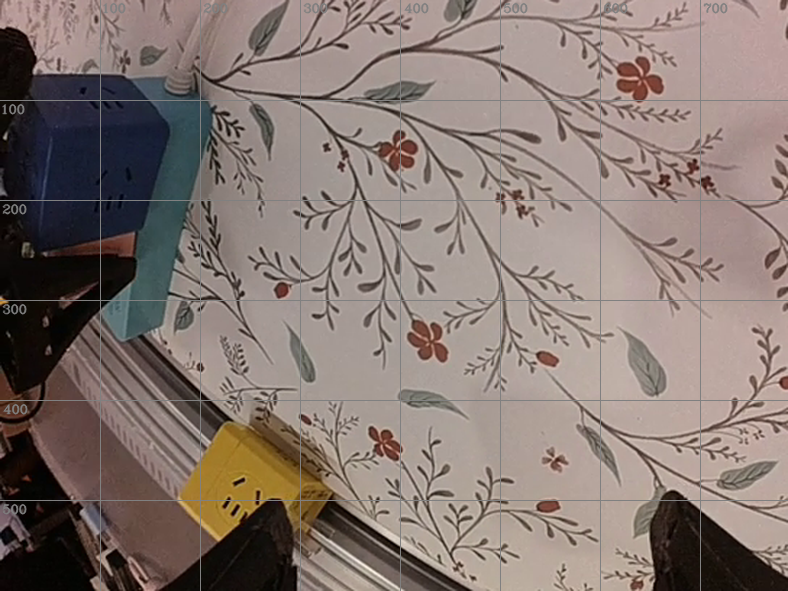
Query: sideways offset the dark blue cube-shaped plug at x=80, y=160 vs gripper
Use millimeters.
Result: left 151 mm
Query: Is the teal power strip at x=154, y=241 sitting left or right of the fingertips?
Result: left
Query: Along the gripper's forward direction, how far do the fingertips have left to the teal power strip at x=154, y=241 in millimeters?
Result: 151 mm
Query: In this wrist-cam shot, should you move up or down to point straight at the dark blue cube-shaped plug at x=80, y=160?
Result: up
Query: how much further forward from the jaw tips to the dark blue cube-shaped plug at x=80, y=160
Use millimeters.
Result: 92 mm
